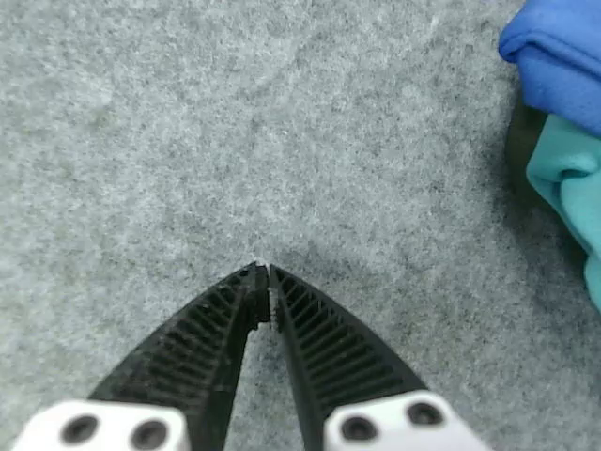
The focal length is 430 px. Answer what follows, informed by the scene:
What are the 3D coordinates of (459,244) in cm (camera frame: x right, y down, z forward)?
(5.6, 0.8, 14.7)

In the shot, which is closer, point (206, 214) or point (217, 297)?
point (217, 297)

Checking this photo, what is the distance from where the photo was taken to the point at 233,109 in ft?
0.459

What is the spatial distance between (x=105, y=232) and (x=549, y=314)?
0.151m

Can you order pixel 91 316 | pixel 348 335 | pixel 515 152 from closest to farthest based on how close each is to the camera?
pixel 348 335 < pixel 91 316 < pixel 515 152

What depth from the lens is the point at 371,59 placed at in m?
0.147

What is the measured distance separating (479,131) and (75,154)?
0.440 ft

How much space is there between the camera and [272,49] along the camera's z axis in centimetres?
14.3

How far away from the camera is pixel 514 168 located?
15.1 cm

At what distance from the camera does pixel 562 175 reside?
117mm

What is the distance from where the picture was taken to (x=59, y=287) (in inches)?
5.12

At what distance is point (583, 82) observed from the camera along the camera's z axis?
9.8 cm

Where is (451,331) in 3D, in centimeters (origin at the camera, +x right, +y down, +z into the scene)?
(5.2, 3.7, 14.4)

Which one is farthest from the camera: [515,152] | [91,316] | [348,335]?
[515,152]

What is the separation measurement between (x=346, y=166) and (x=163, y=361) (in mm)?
85

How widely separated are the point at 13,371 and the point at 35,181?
57 mm

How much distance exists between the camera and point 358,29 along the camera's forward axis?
147 mm

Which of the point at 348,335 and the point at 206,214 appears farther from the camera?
the point at 206,214

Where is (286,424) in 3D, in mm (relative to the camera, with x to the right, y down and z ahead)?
(-3, 64, 135)

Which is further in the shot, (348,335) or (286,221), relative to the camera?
(286,221)

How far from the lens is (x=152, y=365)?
87 millimetres

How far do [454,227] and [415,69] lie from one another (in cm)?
5.7

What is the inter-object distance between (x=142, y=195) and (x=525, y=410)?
146mm
